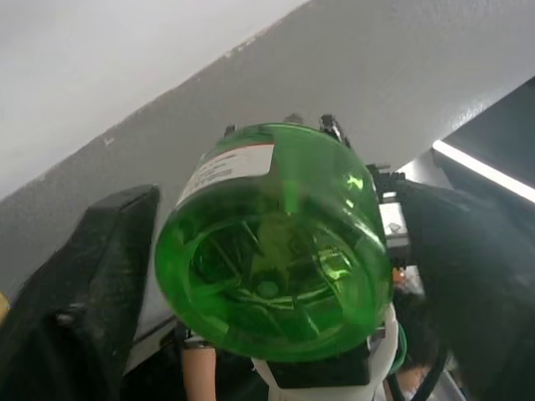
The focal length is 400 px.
**is the green liquid bottle at (271, 243) over 0.1 m wide
True or false?**
False

**Need depth of the green liquid bottle at (271, 243) from the camera. Tell me briefly.**
The depth is 0.080 m.

